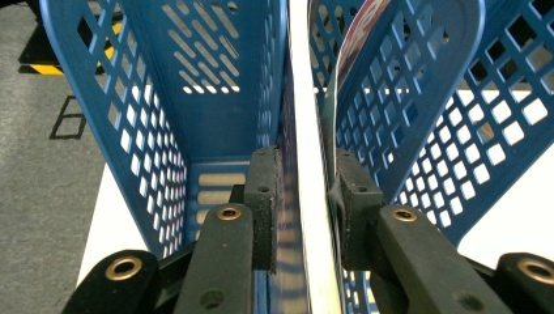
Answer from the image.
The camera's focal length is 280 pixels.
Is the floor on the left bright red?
No, the floor there is grey.
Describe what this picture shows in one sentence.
A black gripper is closed around thin, upright items that look like magazines or folders, among blue plastic holders with holes in their sides on a white surface.
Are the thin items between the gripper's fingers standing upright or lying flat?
They are standing upright.
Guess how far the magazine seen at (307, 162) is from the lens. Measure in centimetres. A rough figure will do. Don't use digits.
eight centimetres
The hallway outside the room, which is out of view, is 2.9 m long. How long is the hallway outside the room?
2.9 m
